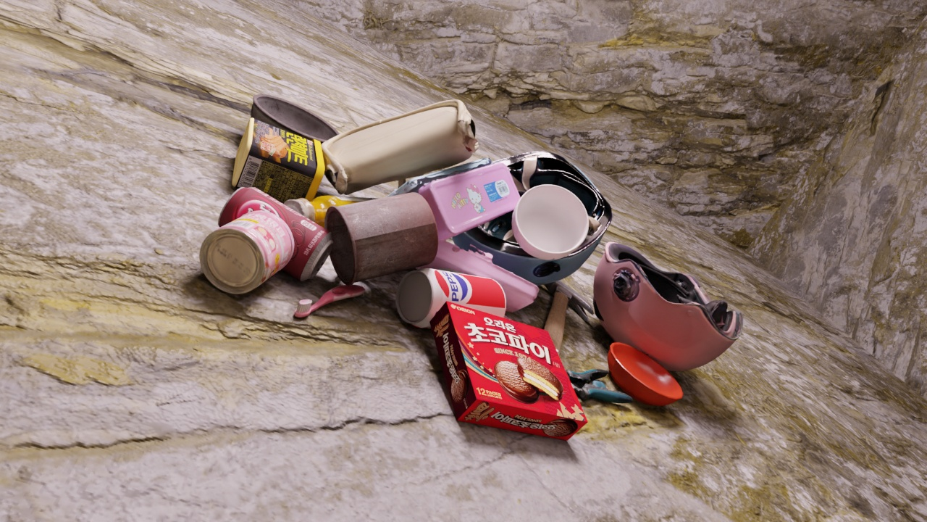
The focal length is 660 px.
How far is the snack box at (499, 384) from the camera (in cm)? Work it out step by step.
Opposite edges: (436, 313), (586, 423)
Physical size: about 20.5 cm
Apparent size = sqrt((586 - 436)^2 + (423 - 313)^2) = 186 px
Distance = focal length * physical size / apparent size = 660 * 20.5 / 186 = 72.7 cm
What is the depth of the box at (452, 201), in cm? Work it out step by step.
Opposite edges: (398, 194), (520, 197)
Physical size: about 16.5 cm
Apparent size = sqrt((520 - 398)^2 + (197 - 194)^2) = 122 px
Distance = focal length * physical size / apparent size = 660 * 16.5 / 122 = 89.3 cm
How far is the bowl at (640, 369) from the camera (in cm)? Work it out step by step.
Opposite edges: (610, 345), (682, 398)
Physical size: about 13.0 cm
Apparent size = sqrt((682 - 610)^2 + (398 - 345)^2) = 89 px
Distance = focal length * physical size / apparent size = 660 * 13.0 / 89 = 96.4 cm
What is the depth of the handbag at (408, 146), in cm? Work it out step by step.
Opposite edges: (326, 172), (475, 126)
Physical size: about 22.1 cm
Apparent size = sqrt((475 - 326)^2 + (172 - 126)^2) = 156 px
Distance = focal length * physical size / apparent size = 660 * 22.1 / 156 = 93.5 cm
